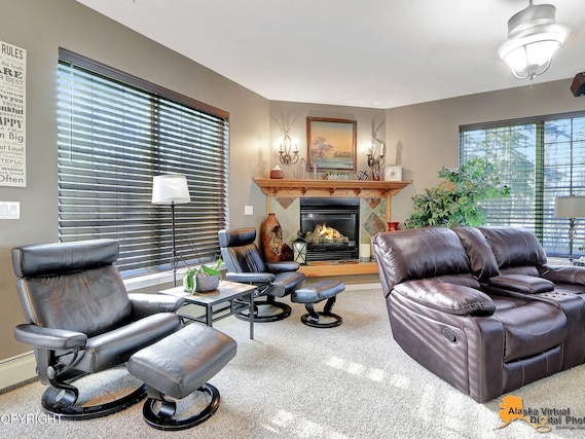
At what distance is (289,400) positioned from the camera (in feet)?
6.92

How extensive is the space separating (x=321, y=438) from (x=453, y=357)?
3.45 feet

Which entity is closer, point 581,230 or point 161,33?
point 161,33

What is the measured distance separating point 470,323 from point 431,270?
0.75 meters

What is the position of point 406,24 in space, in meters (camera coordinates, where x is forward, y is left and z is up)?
(2.97, -1.01, 1.73)

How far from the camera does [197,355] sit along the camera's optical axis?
5.99 ft

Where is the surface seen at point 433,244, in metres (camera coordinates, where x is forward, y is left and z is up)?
(2.92, -1.22, -0.21)

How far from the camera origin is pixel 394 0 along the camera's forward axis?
2622 millimetres

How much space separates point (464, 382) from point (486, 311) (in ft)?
1.59

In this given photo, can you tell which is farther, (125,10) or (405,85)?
(405,85)

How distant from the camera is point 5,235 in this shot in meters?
2.19

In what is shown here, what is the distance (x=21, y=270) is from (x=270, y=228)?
2.95 meters

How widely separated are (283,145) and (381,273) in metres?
2.75

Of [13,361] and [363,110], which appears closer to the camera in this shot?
[13,361]

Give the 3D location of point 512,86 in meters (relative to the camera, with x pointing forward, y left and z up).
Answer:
(4.58, -2.96, 1.79)

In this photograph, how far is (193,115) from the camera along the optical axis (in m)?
3.79

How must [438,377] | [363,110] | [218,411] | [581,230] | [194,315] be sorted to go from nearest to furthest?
[218,411], [438,377], [194,315], [581,230], [363,110]

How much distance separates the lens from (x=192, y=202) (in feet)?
12.4

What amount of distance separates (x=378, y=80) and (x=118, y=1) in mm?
3003

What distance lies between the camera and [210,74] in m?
3.88

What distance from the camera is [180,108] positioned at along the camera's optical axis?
361 centimetres

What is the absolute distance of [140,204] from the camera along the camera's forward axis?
3.17 meters

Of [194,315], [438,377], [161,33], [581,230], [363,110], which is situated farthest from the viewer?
[363,110]
